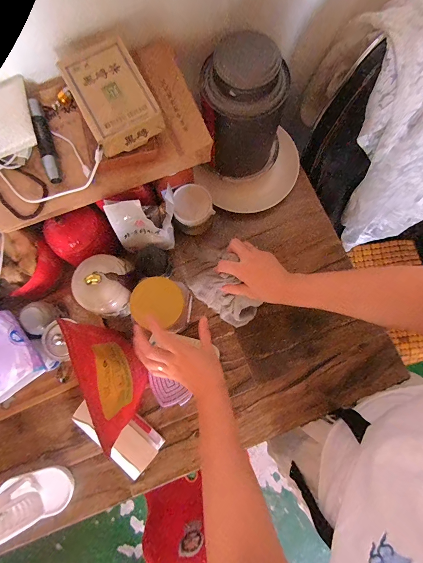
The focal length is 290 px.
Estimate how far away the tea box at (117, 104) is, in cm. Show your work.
Edges: (87, 47), (141, 146)
Actual span ≈ 16.6 cm
Span in the image = √((141 - 87)² + (146 - 47)²) = 113 px
Depth = focal length × actual span / span in the image = 290 × 16.6 / 113 = 42.6 cm
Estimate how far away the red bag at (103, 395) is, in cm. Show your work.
Edges: (60, 319), (109, 454)
Actual span ≈ 22.6 cm
Span in the image = √((109 - 60)² + (454 - 319)²) = 144 px
Depth = focal length × actual span / span in the image = 290 × 22.6 / 144 = 45.5 cm
